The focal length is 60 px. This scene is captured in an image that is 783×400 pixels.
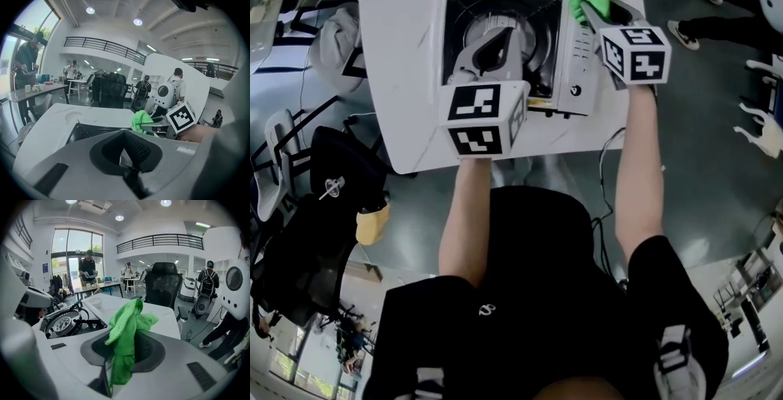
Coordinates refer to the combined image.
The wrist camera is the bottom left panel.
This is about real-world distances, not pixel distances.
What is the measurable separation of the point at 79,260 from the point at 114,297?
14.494 ft

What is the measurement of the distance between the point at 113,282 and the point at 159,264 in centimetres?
131.6

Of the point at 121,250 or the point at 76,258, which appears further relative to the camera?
the point at 121,250

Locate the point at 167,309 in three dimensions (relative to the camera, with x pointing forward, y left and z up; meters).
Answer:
(0.333, -0.280, -0.063)

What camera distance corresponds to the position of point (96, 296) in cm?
54.9

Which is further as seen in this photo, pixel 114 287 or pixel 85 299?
pixel 114 287

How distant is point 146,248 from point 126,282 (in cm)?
276.1

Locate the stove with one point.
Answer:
(64,323)

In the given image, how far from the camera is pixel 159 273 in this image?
2.407 ft

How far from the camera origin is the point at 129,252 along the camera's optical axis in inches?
147.25

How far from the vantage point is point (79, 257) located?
108.47 inches

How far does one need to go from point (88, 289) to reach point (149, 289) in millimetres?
1093

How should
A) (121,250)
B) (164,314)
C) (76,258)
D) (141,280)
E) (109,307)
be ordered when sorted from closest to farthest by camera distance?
(164,314) → (109,307) → (141,280) → (76,258) → (121,250)

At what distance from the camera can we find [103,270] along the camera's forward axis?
4.39 metres

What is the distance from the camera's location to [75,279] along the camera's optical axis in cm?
304.3

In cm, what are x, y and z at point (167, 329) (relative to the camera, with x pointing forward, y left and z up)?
(20.0, -17.8, -12.8)

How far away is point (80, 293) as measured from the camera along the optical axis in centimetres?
90.9

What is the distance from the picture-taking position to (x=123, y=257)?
418.8cm
